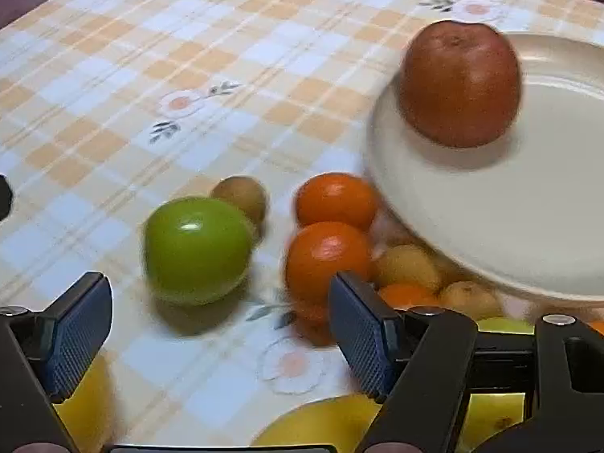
The green apple lands on which side, right or left, if the image is flipped side-to-side? Format: JSON
=> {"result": "right"}
Between saying the green apple is on the photo's right and saying it is on the photo's left, which is accurate, the second or the first? Format: JSON
=> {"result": "the second"}
